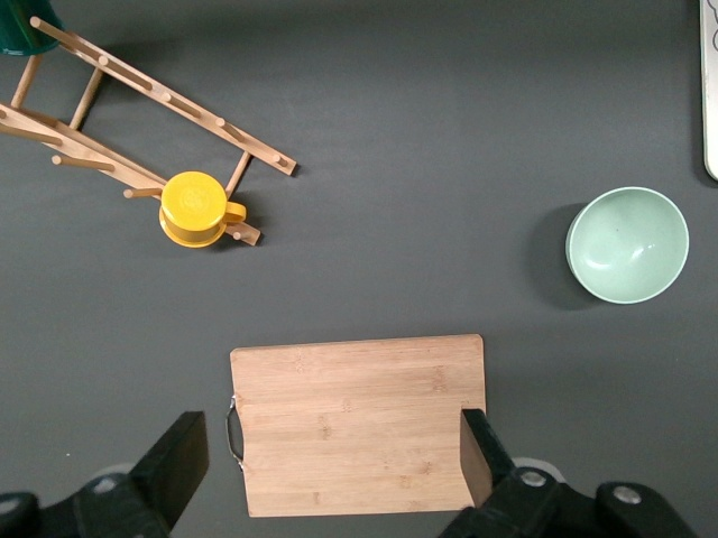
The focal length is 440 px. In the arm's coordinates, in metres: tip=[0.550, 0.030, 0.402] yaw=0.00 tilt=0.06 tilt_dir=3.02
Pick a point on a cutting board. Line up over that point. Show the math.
Cutting board: pixel (350, 423)
Spot straight below the gripper: (374, 295)
Error right in the image: about -0.033 m
Error up in the image: about -0.170 m
Image right, in the arm's axes = (cos(yaw), sin(yaw)) = (cos(0.00), sin(0.00)) = (1.000, 0.000)
Image up, in the arm's axes = (-sin(yaw), cos(yaw)) = (0.000, 1.000)
Move = error right * image right + error up * image up = -0.033 * (1.000, 0.000) + (-0.170) * (0.000, 1.000) = (-0.033, -0.170) m
Target = tip + move = (0.550, 0.030) + (-0.033, -0.170) = (0.517, -0.140) m
Distance to move = sqrt((-0.033)^2 + (-0.170)^2) = 0.173 m
Lined up before moving (within 0.02 m)? 0.173 >= 0.02, so no
